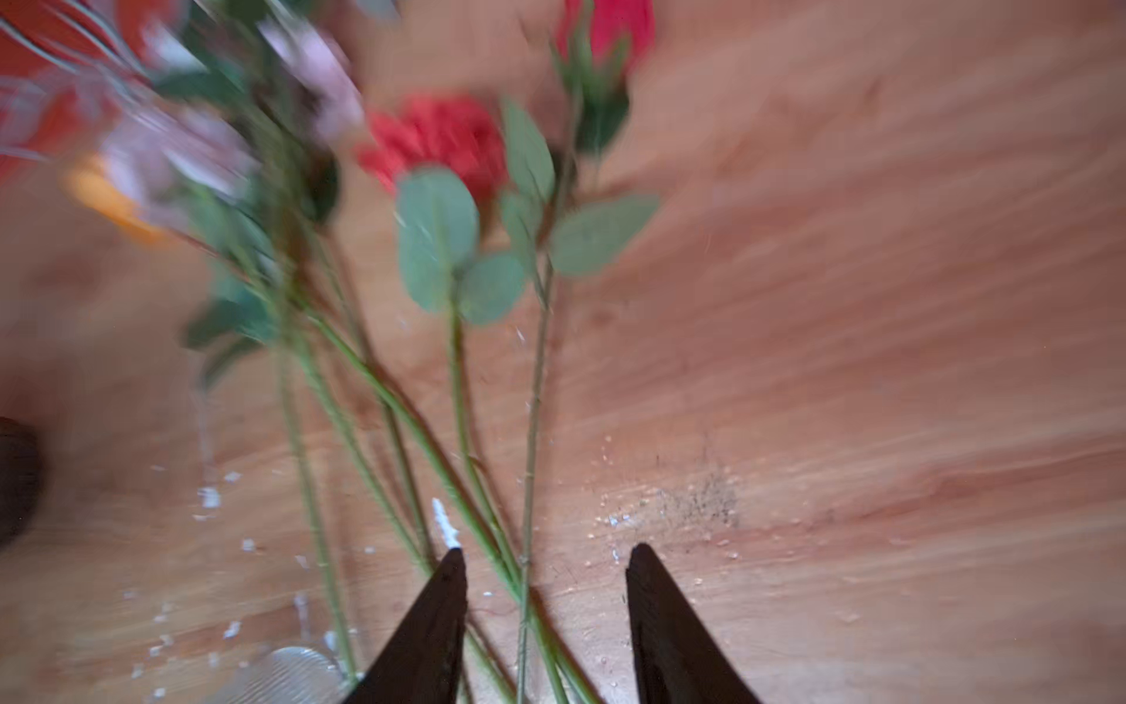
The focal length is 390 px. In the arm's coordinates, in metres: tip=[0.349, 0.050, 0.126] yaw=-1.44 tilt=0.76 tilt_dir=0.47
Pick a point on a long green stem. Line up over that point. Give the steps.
Long green stem: at (283, 372)
Where the gripper would land: (611, 502)
Gap right in the picture ≈ -0.218 m
Gap up in the picture ≈ 0.071 m
Picture right, in the arm's axes = (cos(yaw), sin(yaw)) = (cos(-1.44), sin(-1.44)) = (0.130, -0.991)
Picture up, in the arm's axes = (-sin(yaw), cos(yaw)) = (0.991, 0.130)
Move = gap right × picture right + gap up × picture up = -0.218 × (0.130, -0.991) + 0.071 × (0.991, 0.130) = (0.042, 0.225) m
Target = tip + move = (0.349, 0.050) + (0.042, 0.225) = (0.391, 0.275) m
Length of the move = √(0.042² + 0.225²) = 0.229 m
Lined up before the move (within 0.02 m)? 0.229 ≥ 0.02, so no
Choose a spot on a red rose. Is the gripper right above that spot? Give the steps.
Red rose: at (443, 130)
Where the gripper would land: (611, 502)
Gap right in the picture ≈ -0.076 m
Gap up in the picture ≈ 0.181 m
Picture right, in the arm's axes = (cos(yaw), sin(yaw)) = (cos(-1.44), sin(-1.44)) = (0.130, -0.991)
Picture up, in the arm's axes = (-sin(yaw), cos(yaw)) = (0.991, 0.130)
Move = gap right × picture right + gap up × picture up = -0.076 × (0.130, -0.991) + 0.181 × (0.991, 0.130) = (0.169, 0.099) m
Target = tip + move = (0.349, 0.050) + (0.169, 0.099) = (0.518, 0.149) m
Length of the move = √(0.169² + 0.099²) = 0.196 m
Lined up (within 0.02 m)? 0.196 ≥ 0.02, so no
